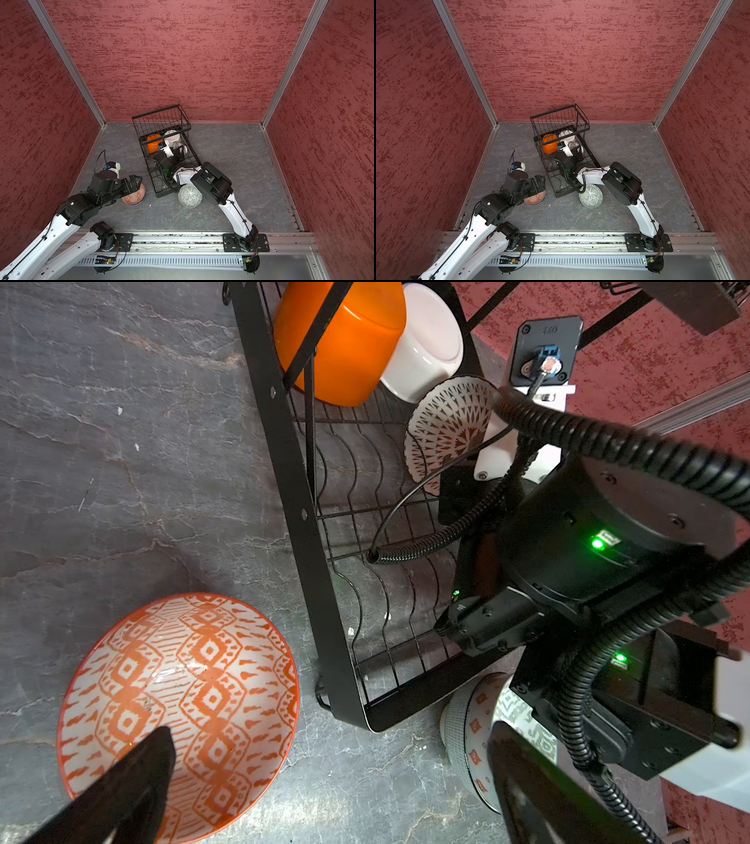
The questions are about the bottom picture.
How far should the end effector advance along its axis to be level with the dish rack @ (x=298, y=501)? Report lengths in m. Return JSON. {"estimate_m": 0.177}
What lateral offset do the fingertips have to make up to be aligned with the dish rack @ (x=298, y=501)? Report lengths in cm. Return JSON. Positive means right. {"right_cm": -2.2}
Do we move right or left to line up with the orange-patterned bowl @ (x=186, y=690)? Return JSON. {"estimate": "left"}
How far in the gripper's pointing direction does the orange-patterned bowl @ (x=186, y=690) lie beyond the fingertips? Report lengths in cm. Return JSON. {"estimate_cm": 9.1}
